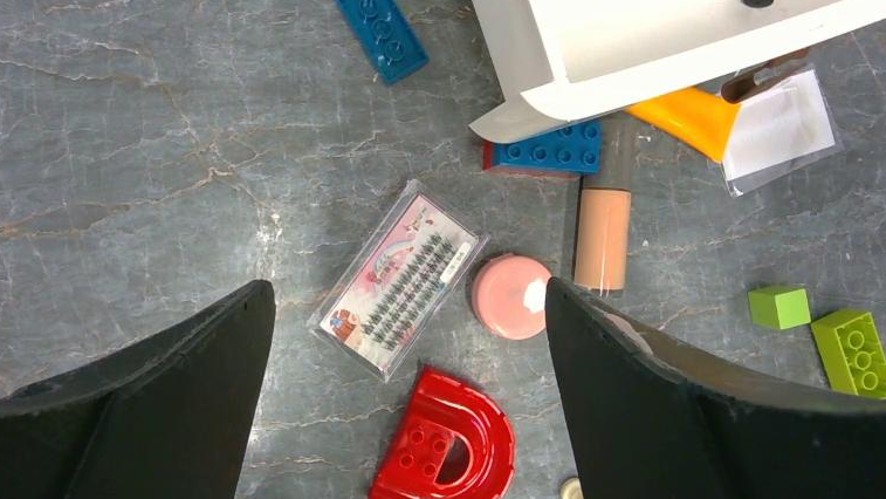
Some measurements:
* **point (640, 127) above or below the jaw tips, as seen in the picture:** above
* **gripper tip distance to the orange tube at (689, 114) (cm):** 29
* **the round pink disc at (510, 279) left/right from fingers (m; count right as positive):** +0.07
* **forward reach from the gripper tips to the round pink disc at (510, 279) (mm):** 101
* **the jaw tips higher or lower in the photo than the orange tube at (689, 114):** lower
